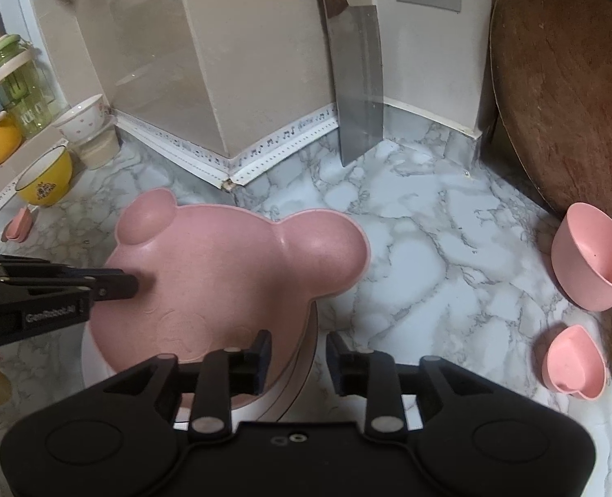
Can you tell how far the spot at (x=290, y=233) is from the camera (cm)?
It's roughly 22.5 centimetres from the lens.
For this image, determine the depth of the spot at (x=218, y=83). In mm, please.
I'd estimate 218 millimetres.
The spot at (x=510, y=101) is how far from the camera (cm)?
I'd estimate 24.0 centimetres.
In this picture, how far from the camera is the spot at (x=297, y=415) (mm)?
The camera is 191 millimetres from the spot at (x=297, y=415).
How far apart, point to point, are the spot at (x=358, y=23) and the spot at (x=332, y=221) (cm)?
Looks like 23.4 centimetres.
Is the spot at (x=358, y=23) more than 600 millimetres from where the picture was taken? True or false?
false
